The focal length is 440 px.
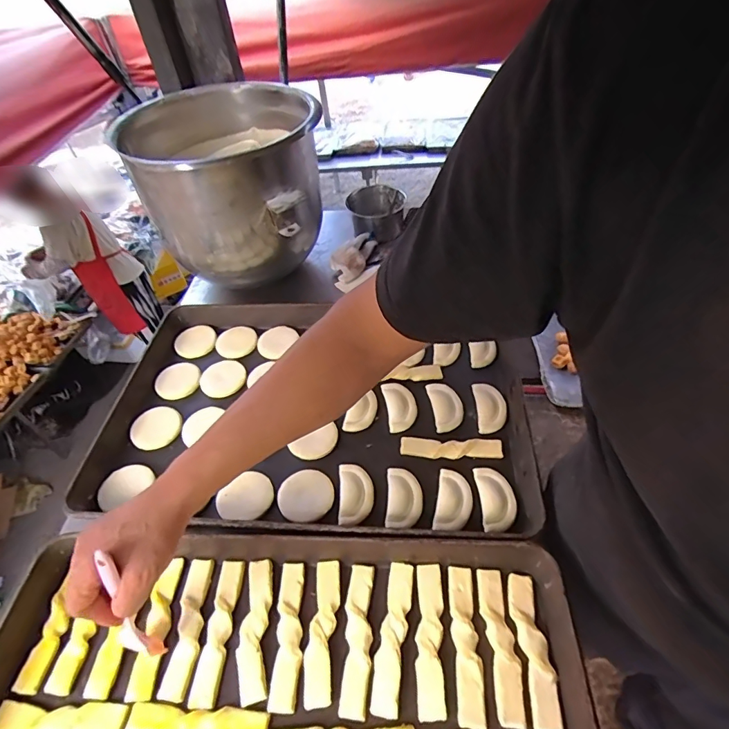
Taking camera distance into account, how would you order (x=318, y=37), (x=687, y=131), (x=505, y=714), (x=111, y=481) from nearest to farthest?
(x=687, y=131) < (x=505, y=714) < (x=111, y=481) < (x=318, y=37)

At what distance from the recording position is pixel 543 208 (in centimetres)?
23.0

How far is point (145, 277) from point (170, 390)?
1671mm

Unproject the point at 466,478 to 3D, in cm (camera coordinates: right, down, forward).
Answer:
(13.2, 14.8, 57.5)

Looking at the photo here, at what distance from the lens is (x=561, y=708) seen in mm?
414

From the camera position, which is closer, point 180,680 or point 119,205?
point 180,680

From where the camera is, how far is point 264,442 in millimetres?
415

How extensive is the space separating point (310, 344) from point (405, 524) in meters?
0.272

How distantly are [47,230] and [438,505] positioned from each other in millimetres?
1896

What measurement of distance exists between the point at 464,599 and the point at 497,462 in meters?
0.182

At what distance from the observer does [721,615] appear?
27.9cm

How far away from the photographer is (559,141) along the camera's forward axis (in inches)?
8.18

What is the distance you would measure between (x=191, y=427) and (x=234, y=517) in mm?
172

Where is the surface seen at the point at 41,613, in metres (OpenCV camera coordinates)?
(-0.362, 0.280, 0.498)

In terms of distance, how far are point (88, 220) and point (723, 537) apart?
7.186 feet

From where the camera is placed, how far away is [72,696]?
17.77 inches

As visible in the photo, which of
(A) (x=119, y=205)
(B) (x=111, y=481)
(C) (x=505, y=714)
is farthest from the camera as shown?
(A) (x=119, y=205)

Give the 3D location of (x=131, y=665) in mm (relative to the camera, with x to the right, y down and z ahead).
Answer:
(-243, 315, 463)

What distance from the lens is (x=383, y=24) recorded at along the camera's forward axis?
1327 mm

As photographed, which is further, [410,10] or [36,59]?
[410,10]

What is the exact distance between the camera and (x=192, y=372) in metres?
0.722

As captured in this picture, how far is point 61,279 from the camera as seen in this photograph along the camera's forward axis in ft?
6.555

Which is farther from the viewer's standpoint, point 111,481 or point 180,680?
point 111,481
